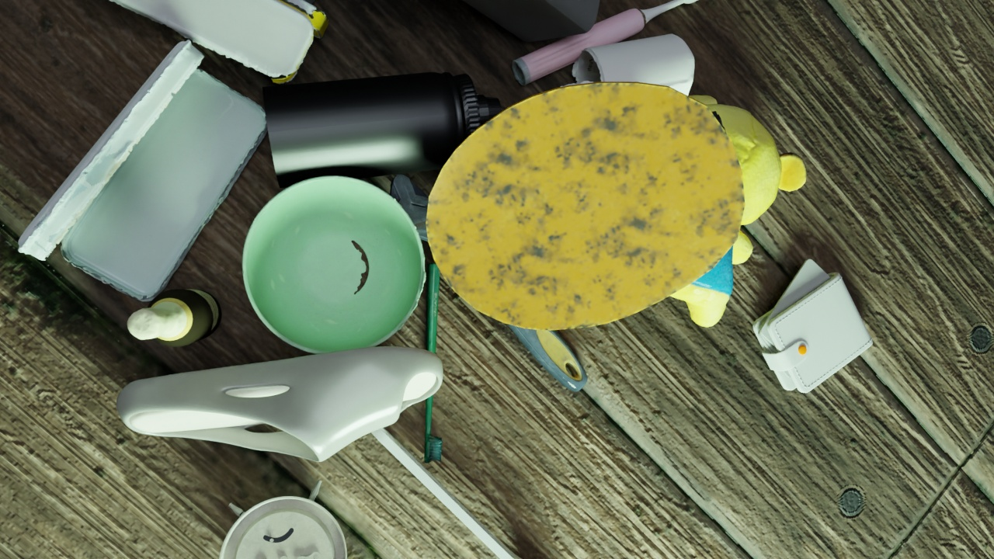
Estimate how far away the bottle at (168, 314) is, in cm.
54.7
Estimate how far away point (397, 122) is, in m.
0.591
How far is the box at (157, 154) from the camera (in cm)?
60.4
